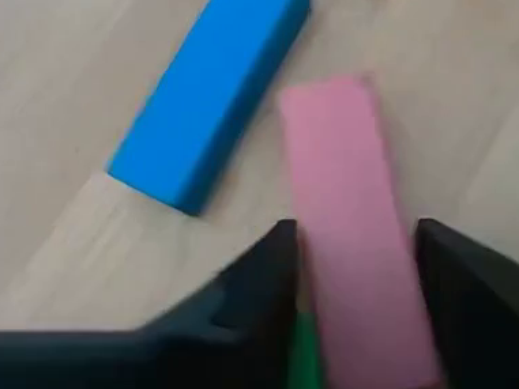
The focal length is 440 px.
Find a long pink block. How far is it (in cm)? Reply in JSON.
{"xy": [373, 324], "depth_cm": 8.5}
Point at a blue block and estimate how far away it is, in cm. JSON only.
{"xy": [170, 157], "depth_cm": 9.6}
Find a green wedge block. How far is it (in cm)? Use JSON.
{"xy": [304, 369], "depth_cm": 8.5}
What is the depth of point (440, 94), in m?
0.099
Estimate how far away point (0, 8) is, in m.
0.125
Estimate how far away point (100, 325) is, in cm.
9.8
